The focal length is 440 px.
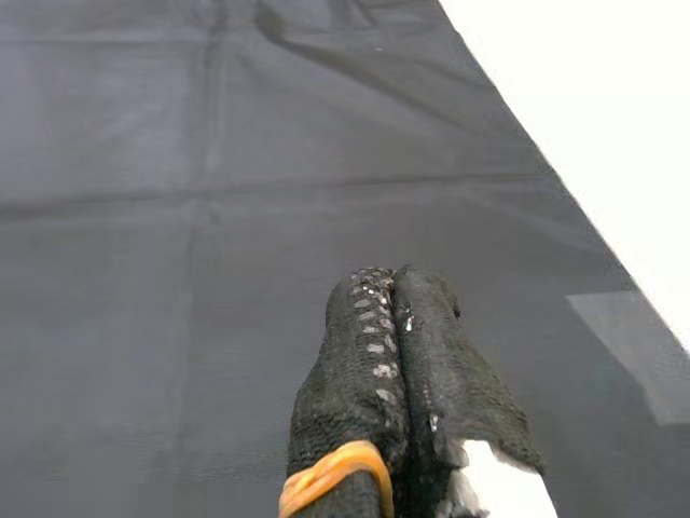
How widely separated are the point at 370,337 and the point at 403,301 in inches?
0.48

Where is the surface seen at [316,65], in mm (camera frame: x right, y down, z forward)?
(-17, -120, 275)

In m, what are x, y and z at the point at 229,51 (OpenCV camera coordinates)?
(-0.074, -0.131, 0.280)

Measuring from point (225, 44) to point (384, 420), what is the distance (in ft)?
0.951

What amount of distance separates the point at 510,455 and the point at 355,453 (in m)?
0.019

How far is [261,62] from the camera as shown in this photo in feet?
0.898

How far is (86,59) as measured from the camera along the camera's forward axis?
0.861ft

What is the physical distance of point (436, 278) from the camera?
0.277ft

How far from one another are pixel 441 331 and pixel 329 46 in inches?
10.67

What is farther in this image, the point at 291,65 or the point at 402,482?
the point at 291,65

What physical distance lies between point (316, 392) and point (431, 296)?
2.7 cm

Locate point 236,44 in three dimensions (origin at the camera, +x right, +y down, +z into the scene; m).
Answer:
(-0.070, -0.138, 0.285)

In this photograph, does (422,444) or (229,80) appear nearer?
(422,444)

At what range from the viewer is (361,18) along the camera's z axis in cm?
32.2

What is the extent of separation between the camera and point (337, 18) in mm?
319

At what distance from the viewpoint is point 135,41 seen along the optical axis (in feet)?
0.919

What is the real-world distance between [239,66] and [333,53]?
0.204 feet

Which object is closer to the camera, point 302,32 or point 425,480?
point 425,480

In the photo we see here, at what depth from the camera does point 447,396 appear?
5.8 cm

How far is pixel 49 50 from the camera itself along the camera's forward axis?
0.267 metres

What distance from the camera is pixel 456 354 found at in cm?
6.4
